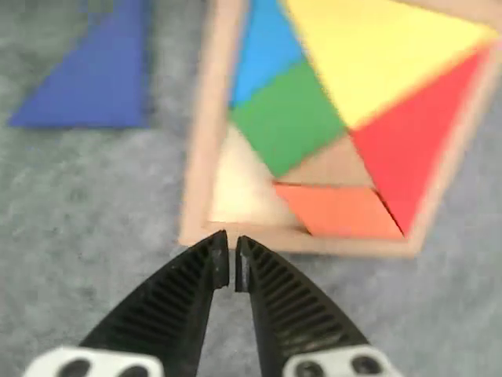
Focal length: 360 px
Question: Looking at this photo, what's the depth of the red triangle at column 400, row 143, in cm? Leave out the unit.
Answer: 16.7

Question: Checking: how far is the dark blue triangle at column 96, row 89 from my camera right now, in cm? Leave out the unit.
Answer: 13.6

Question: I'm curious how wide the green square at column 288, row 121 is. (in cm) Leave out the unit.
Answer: 3.7

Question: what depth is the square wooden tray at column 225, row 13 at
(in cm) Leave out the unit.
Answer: 13.3

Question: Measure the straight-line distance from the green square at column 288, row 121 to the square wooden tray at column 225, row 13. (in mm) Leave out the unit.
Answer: 48

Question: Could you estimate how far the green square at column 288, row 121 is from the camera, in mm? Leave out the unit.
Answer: 150

